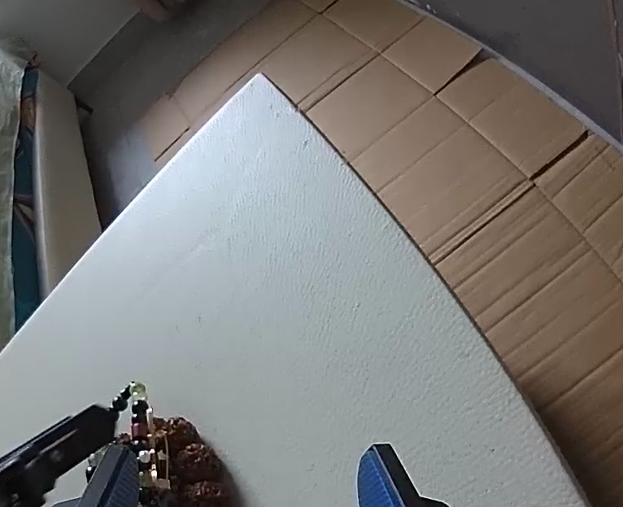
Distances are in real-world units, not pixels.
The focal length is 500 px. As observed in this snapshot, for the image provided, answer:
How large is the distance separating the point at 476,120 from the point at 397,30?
30.9cm

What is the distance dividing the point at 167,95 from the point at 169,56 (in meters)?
0.198

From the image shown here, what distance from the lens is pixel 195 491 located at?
0.595ft

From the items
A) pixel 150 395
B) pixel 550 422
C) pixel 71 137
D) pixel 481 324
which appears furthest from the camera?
pixel 71 137

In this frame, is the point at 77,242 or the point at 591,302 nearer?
the point at 591,302

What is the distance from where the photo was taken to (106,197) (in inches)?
48.97

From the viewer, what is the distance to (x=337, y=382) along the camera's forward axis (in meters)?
0.188

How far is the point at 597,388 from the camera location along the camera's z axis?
19.61 inches

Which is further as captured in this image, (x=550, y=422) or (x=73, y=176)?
(x=73, y=176)

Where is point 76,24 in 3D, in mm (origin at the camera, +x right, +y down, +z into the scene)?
(-756, -812, 1451)

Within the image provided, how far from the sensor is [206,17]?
140.4 cm

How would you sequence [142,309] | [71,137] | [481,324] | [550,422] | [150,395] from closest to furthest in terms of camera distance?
[150,395] → [142,309] → [550,422] → [481,324] → [71,137]

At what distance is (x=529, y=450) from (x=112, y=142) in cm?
144.2

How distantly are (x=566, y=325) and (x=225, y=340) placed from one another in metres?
0.477

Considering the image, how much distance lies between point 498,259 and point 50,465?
59.5 centimetres

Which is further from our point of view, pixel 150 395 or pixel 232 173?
pixel 232 173

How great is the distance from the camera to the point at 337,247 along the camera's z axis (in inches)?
8.45

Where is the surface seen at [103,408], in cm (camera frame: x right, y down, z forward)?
(-9.1, 6.7, 20.1)

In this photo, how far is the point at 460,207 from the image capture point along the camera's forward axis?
69.7 cm

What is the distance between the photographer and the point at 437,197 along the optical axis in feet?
2.376

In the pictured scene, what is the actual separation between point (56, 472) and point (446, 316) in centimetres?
15.6

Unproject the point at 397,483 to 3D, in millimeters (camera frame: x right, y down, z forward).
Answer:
(18, 43, 88)

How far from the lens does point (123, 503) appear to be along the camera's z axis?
0.294 ft
